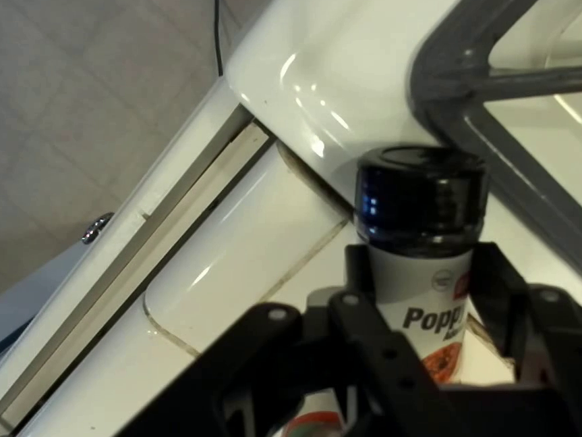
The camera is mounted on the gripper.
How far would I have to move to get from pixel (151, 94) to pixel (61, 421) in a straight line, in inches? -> 40.1
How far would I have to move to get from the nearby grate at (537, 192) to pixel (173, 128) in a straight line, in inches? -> 43.9
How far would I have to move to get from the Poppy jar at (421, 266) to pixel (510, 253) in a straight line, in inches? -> 2.4
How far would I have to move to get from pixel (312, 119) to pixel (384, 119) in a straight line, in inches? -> 1.1
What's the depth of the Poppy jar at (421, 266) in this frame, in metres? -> 0.152
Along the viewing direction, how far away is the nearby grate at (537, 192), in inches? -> 7.1
